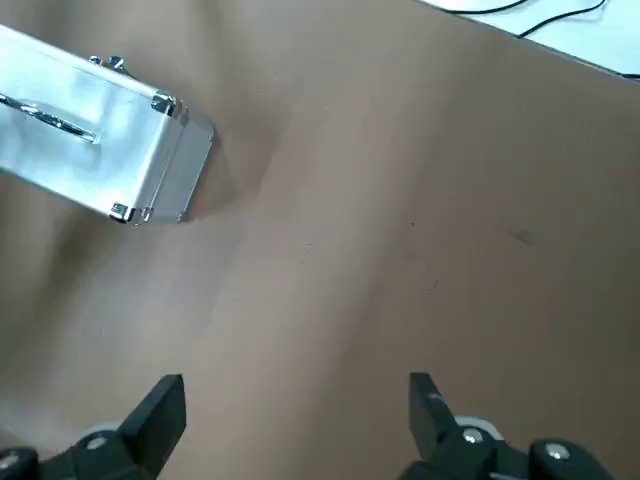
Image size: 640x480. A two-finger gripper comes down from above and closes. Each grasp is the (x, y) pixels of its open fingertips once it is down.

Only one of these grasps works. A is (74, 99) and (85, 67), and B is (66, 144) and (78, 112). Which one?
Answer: B

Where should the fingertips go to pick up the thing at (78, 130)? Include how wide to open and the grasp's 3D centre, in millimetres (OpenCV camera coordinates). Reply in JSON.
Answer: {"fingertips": [[67, 142], [78, 116]], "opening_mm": 31, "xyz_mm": [-277, -125, 428]}

